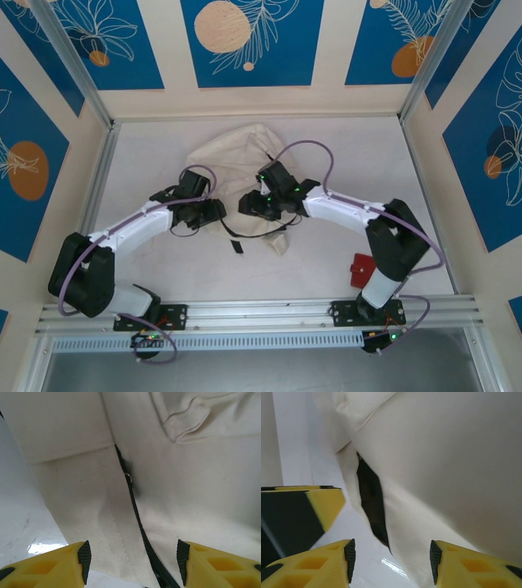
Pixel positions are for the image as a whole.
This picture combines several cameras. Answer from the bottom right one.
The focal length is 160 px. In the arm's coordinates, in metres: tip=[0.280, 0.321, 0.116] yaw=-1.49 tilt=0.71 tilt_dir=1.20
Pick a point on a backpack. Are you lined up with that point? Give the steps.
Backpack: pixel (444, 473)
Spot straight below the gripper: (447, 510)
Gap right in the image: about -0.005 m
Gap up in the image: about 0.038 m
Image right, in the arm's axes = (cos(yaw), sin(yaw)) = (cos(-1.49), sin(-1.49)) = (0.081, -0.997)
Image up, in the arm's axes = (-sin(yaw), cos(yaw)) = (0.997, 0.081)
Move = gap right * image right + gap up * image up = -0.005 * (0.081, -0.997) + 0.038 * (0.997, 0.081) = (0.037, 0.008) m
New position = tip + move = (0.280, 0.321) + (0.037, 0.008) = (0.317, 0.329) m
Distance to move = sqrt(0.037^2 + 0.008^2) = 0.038 m
Lined up (within 0.02 m)? 0.038 >= 0.02, so no
